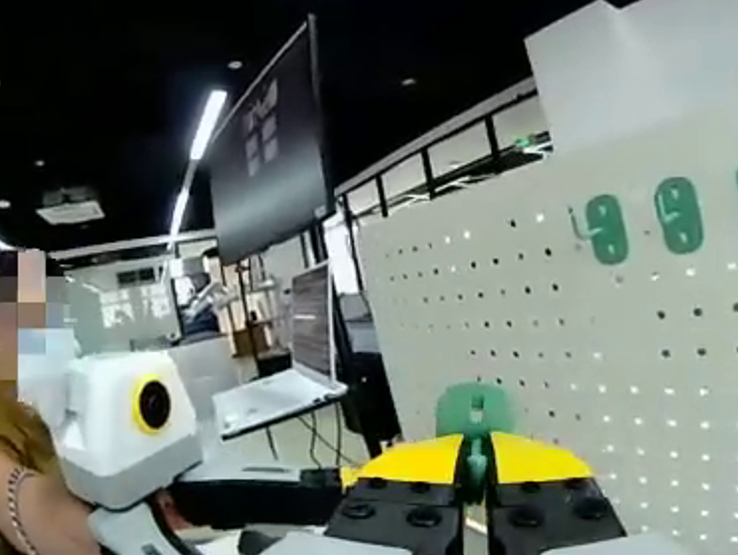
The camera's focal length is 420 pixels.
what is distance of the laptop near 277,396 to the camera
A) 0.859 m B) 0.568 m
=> A
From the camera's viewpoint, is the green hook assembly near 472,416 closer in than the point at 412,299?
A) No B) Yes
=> B
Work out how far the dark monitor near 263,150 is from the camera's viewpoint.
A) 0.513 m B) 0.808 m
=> B
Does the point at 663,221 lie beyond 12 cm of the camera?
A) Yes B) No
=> A
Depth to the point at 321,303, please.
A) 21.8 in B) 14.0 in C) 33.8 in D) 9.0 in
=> C
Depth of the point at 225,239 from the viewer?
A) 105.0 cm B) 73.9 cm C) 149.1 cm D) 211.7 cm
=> A
